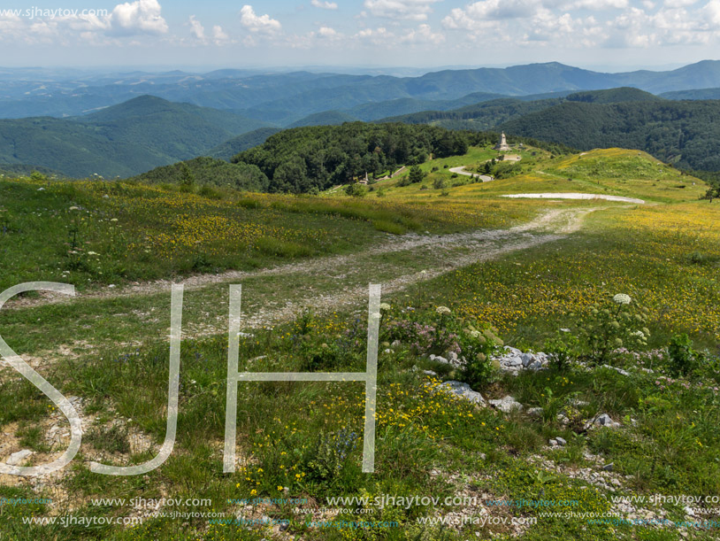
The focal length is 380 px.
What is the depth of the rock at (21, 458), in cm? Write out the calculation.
Opposite edges: (6, 462), (32, 453)
Actual span: about 32.4 cm
Span in the image = sqrt((32 - 6)^2 + (462 - 453)^2) = 28 px
Distance from the camera = focal length * actual span / span in the image = 380 * 32.4 / 28 = 439.7 cm
